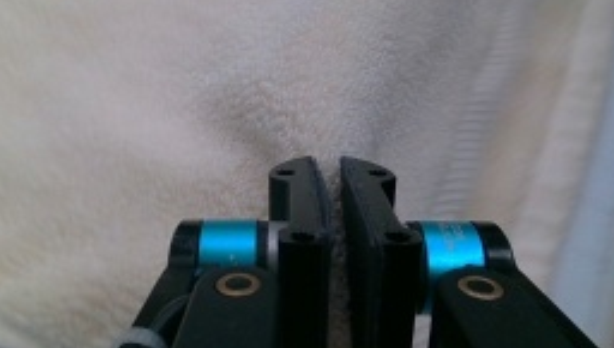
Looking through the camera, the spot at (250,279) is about 7.3 cm away.
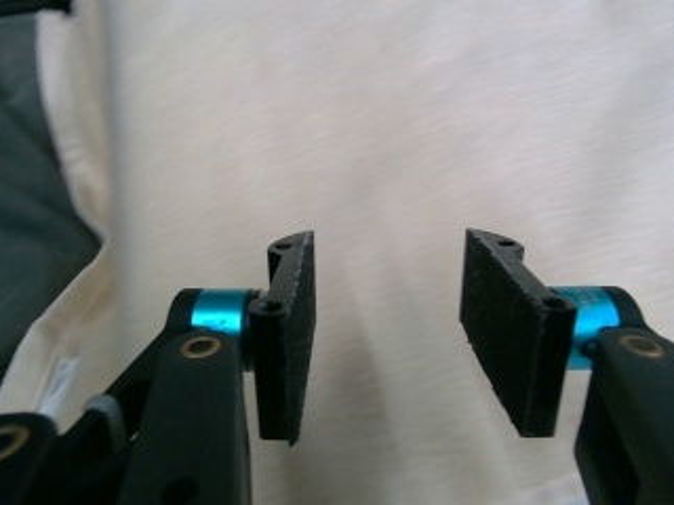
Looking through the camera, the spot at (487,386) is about 12.9 cm away.
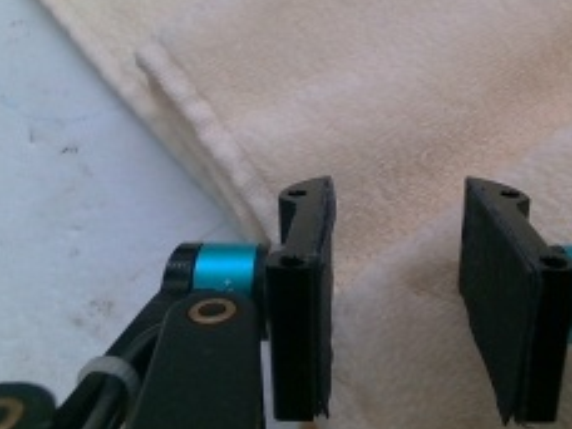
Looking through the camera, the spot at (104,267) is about 15.0 cm away.
